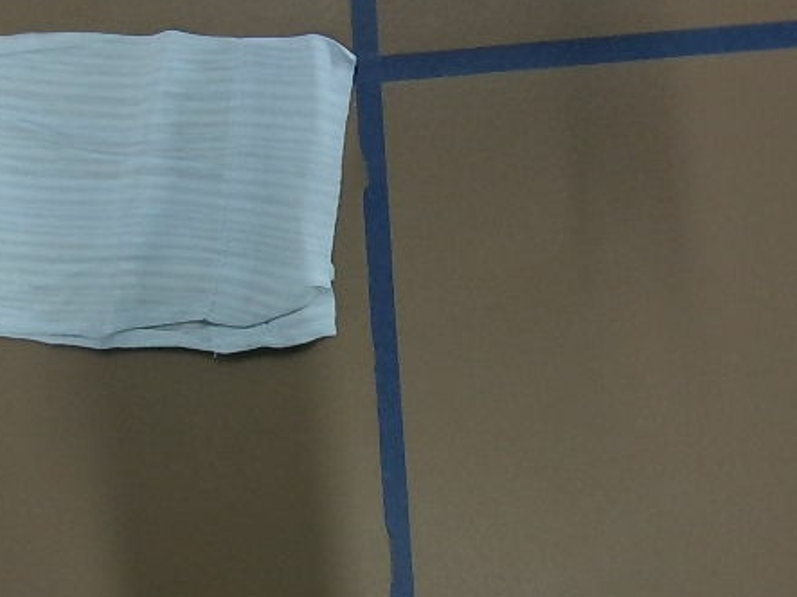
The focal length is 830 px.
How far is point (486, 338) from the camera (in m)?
0.330
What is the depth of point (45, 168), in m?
0.332
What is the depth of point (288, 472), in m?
0.338
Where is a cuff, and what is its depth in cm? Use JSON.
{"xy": [263, 189], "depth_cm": 32.3}
